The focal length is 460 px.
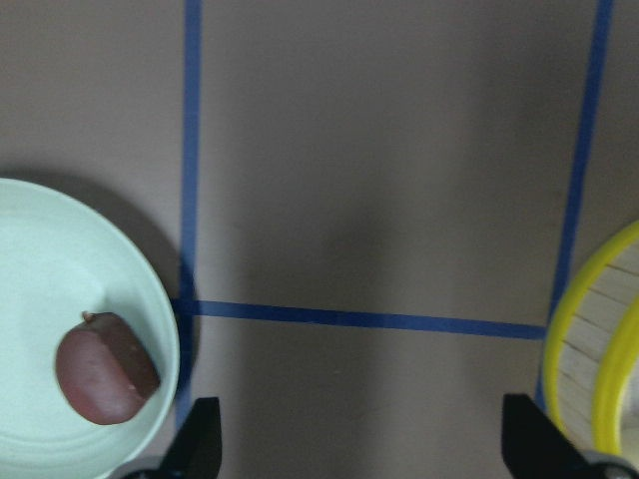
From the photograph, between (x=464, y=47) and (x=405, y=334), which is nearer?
(x=464, y=47)

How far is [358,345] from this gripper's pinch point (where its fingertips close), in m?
0.145

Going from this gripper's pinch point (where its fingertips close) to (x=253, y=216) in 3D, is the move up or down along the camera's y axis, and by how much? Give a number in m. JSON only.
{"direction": "up", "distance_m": 0.073}

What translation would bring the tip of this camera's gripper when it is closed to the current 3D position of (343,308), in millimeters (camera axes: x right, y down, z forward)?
(1, -13, 140)

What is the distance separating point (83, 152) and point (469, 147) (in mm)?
236

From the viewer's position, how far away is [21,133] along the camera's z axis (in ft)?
0.906

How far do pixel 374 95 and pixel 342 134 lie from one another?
0.098ft

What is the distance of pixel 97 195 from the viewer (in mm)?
283

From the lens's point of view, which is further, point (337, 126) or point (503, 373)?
point (503, 373)

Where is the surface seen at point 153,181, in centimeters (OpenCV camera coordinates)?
(-10.5, -3.5, 28.3)

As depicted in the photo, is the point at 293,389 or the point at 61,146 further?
the point at 293,389

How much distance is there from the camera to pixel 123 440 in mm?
296

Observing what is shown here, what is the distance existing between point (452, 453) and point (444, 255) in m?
0.140

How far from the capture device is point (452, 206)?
291 millimetres

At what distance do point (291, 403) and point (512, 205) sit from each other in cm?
19.4

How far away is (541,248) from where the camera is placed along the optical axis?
29.7 centimetres

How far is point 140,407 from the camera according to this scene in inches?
10.50

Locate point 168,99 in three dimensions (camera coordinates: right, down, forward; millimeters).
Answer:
(-93, -83, 276)

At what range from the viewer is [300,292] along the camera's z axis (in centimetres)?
29.8

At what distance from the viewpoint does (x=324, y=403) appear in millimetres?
311

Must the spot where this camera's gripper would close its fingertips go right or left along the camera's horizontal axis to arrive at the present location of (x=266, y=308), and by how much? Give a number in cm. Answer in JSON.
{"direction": "left", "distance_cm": 4.9}

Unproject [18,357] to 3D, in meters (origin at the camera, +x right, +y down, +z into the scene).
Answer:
(-0.197, 0.077, 0.296)

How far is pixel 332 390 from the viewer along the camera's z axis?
1.014 ft

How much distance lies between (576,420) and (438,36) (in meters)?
0.243

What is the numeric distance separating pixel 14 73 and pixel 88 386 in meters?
0.188
